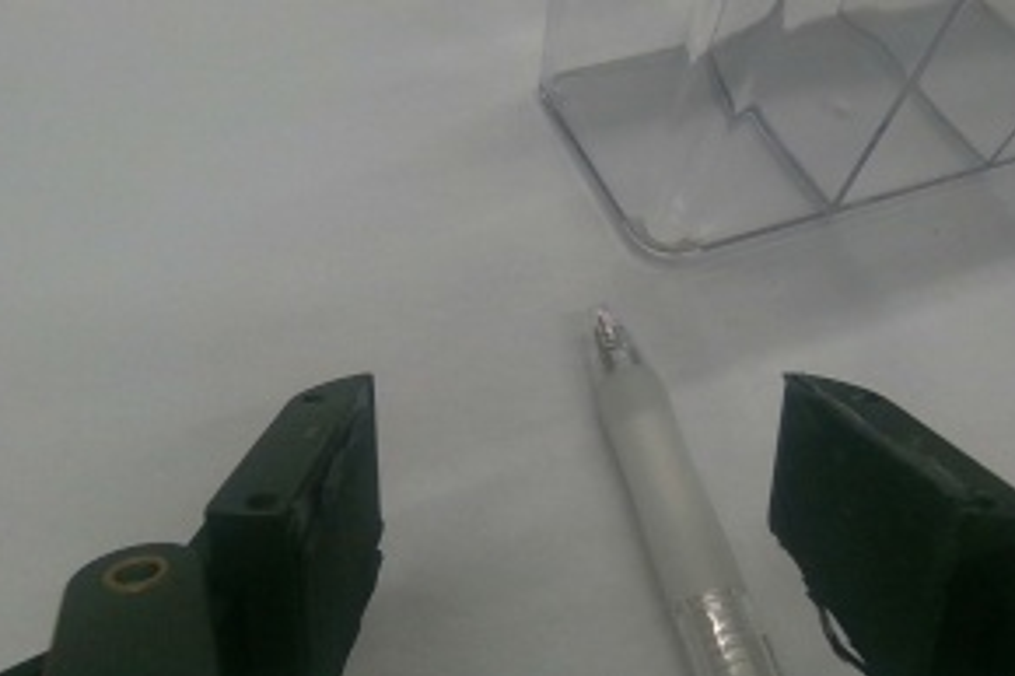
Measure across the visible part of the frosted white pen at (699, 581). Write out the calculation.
Real size ≈ 1.2 cm
Edges: (659, 597), (738, 568)
Size in pixels = sqrt((738 - 659)^2 + (597 - 568)^2) = 84 px
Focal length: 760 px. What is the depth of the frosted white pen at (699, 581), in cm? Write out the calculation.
Depth = focal length * real size / size in pixels = 760 * 1.2 / 84 = 10.9 cm
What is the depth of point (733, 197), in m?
0.144
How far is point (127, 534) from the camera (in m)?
0.118
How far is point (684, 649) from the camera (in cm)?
11.3
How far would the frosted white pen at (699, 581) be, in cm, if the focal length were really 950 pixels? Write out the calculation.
Depth = focal length * real size / size in pixels = 950 * 1.2 / 84 = 13.6 cm
